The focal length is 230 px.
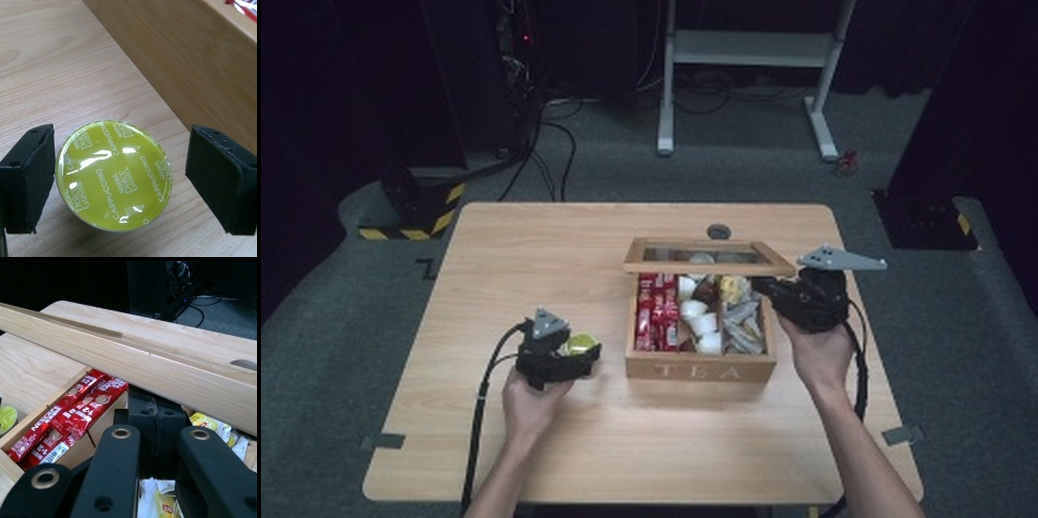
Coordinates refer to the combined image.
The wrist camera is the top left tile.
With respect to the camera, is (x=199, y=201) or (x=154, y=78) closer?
(x=199, y=201)

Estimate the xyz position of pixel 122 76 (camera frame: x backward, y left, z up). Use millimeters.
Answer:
(-191, 5, 42)

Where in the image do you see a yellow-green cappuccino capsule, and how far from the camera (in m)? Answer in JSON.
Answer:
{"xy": [114, 175], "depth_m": 0.086}

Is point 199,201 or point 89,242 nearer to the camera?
point 89,242

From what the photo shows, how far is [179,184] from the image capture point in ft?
0.49

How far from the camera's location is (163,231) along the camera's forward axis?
0.428 feet

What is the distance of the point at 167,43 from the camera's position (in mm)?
160

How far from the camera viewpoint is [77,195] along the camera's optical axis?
81 millimetres

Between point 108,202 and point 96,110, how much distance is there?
0.314 feet

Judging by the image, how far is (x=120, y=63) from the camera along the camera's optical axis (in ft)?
0.65

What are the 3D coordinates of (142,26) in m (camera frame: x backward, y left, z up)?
(-0.174, -0.010, 0.076)

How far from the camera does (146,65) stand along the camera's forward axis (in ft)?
0.62

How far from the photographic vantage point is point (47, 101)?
6.35 inches

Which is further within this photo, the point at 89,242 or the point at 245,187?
the point at 89,242

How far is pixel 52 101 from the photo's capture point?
162 mm

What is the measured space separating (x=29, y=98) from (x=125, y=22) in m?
0.10

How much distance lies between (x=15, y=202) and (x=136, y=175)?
0.04 metres
